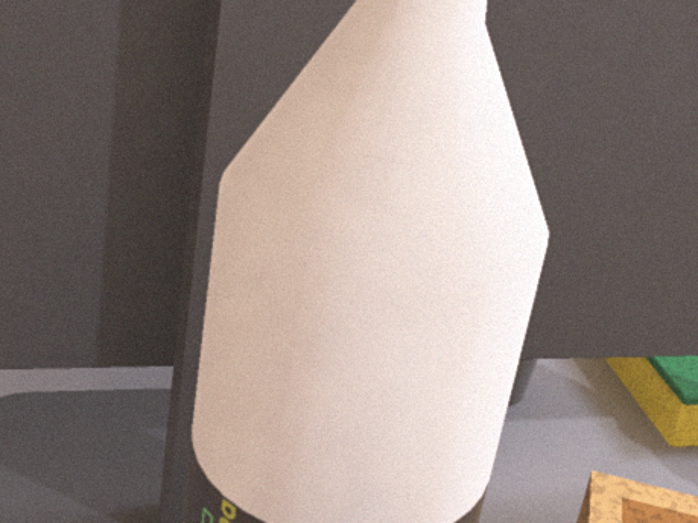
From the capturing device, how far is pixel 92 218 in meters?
0.435

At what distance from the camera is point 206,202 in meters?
0.414

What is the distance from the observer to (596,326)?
523 millimetres

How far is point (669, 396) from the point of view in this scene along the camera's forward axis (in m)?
0.618

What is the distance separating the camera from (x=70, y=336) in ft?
1.506

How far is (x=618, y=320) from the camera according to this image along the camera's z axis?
1.721 ft

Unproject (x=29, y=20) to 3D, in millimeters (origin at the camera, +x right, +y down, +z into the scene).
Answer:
(-112, -85, 393)

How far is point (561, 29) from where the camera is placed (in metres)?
0.442

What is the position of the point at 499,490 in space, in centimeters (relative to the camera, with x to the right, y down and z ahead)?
(7.7, 11.7, 56.6)

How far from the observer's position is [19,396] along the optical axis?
56.5 cm

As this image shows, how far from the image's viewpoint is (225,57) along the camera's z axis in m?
0.388

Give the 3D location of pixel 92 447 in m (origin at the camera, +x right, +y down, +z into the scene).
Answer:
(-0.121, 0.088, 0.538)
